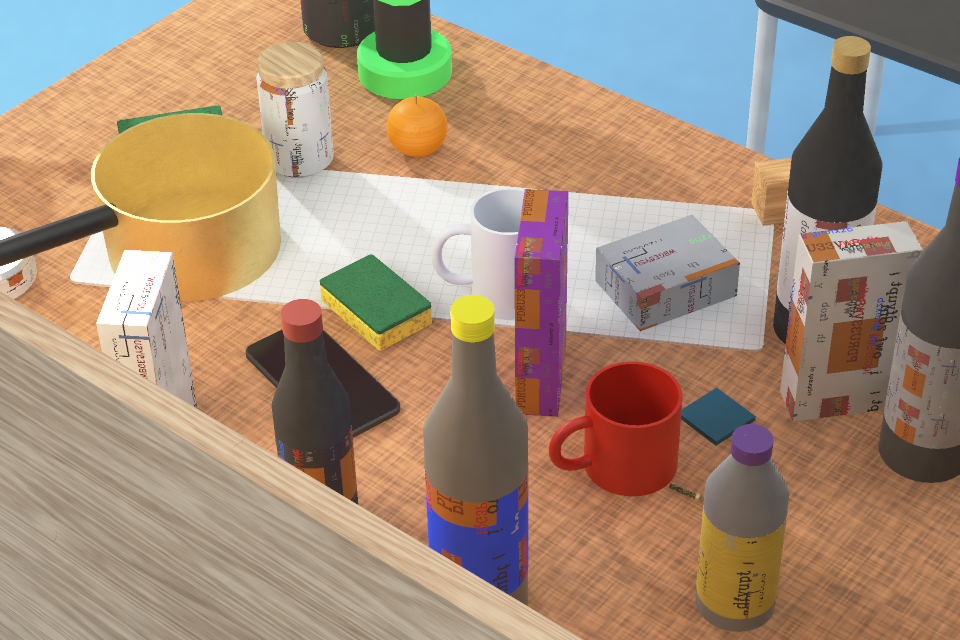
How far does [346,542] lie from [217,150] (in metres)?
0.999

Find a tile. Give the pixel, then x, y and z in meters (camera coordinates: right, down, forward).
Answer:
(716, 416), at (0.203, 0.083, 1.648)

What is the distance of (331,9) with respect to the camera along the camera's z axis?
206.2cm

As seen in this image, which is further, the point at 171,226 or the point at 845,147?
the point at 171,226

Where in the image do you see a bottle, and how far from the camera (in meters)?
[313,404], 1.447 meters

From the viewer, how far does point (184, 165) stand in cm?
187.5

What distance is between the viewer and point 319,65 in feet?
6.077

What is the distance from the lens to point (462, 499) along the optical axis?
4.523ft

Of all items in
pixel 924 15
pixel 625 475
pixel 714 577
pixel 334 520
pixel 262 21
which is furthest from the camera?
pixel 924 15

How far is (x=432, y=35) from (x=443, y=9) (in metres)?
1.465

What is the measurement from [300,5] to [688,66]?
1305 millimetres

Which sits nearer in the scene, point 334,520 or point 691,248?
point 334,520

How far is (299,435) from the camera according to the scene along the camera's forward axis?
1.459m

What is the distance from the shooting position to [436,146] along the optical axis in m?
1.927

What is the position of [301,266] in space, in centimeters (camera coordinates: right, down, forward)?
(-16.9, -5.1, 181.4)

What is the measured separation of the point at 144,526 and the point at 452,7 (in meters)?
2.539

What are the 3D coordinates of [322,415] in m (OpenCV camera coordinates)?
(-0.119, 0.072, 1.452)

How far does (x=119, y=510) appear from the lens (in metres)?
1.067

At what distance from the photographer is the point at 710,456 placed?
1620mm
